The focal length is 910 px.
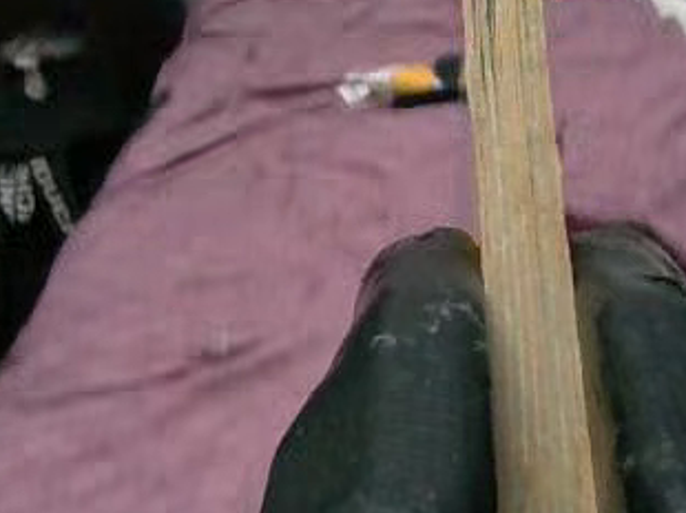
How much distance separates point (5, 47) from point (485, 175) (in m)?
1.144

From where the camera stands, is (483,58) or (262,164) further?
(262,164)

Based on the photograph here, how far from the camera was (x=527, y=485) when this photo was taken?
0.069 m

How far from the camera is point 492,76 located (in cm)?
9.7

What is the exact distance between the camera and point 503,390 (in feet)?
0.238

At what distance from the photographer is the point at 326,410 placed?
68 millimetres

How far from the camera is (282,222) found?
0.593m

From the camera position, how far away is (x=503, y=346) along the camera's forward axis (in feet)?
0.246

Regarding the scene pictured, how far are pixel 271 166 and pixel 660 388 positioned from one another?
0.616m

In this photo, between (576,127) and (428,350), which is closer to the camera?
(428,350)

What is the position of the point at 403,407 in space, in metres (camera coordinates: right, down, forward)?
(0.004, 0.010, 0.063)

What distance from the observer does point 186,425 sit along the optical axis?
0.420 m

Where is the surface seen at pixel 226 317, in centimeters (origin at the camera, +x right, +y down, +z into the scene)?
(-6.1, 3.2, 50.0)

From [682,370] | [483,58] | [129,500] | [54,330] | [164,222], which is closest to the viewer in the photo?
[682,370]

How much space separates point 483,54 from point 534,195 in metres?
0.021

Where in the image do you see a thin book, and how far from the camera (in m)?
(514, 127), 0.092 m

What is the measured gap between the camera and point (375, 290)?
0.080 m

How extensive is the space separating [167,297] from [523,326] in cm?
48.4
